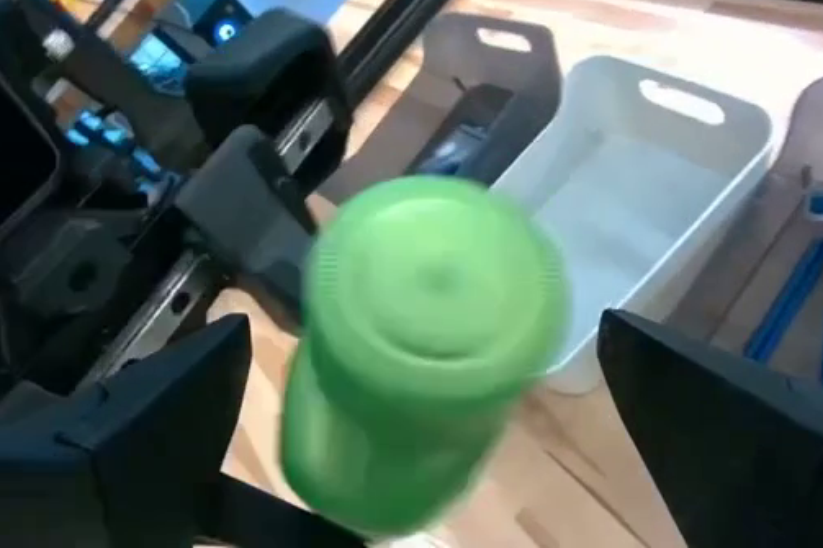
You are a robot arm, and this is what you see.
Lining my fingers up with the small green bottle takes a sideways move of 6mm to the left.
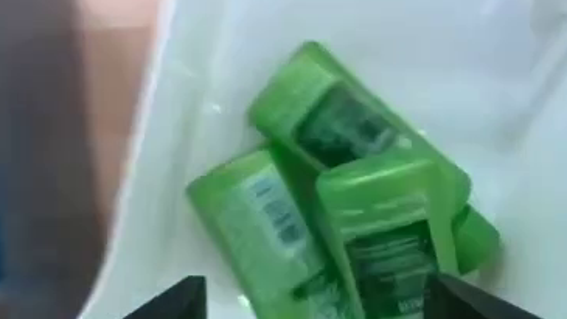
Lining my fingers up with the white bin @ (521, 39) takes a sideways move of 81mm to the right.
